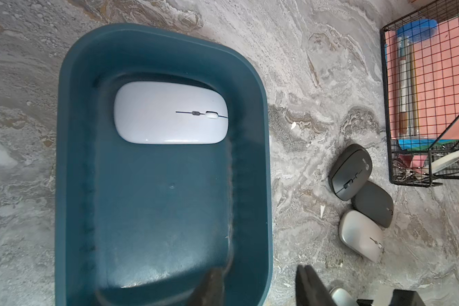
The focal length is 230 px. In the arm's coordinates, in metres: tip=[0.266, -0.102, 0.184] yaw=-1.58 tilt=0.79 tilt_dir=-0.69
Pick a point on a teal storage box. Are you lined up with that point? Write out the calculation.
Teal storage box: at (164, 203)
Spot straight below the gripper: (171, 213)
Gap right in the picture ≈ -0.007 m
Gap up in the picture ≈ 0.010 m
Picture right, in the arm's axes = (cos(yaw), sin(yaw)) = (cos(-1.58), sin(-1.58)) = (-0.009, -1.000)
Picture up, in the arm's axes = (-sin(yaw), cos(yaw)) = (1.000, -0.009)
Move = gap right × picture right + gap up × picture up = -0.007 × (-0.009, -1.000) + 0.010 × (1.000, -0.009) = (0.010, 0.007) m
Goal = tip + move = (0.266, -0.102) + (0.010, 0.007) = (0.276, -0.095) m
Length of the move = √(0.010² + 0.007²) = 0.012 m
Lined up (within 0.02 m)? 0.012 < 0.02, so yes
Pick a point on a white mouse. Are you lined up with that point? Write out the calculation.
White mouse: at (170, 113)
Spot straight below the gripper: (171, 213)
Gap right in the picture ≈ -0.009 m
Gap up in the picture ≈ 0.093 m
Picture right, in the arm's axes = (cos(yaw), sin(yaw)) = (cos(-1.58), sin(-1.58)) = (-0.009, -1.000)
Picture up, in the arm's axes = (-sin(yaw), cos(yaw)) = (1.000, -0.009)
Move = gap right × picture right + gap up × picture up = -0.009 × (-0.009, -1.000) + 0.093 × (1.000, -0.009) = (0.093, 0.008) m
Goal = tip + move = (0.266, -0.102) + (0.093, 0.008) = (0.359, -0.094) m
Length of the move = √(0.093² + 0.008²) = 0.093 m
Lined up (within 0.02 m)? 0.093 ≥ 0.02, so no
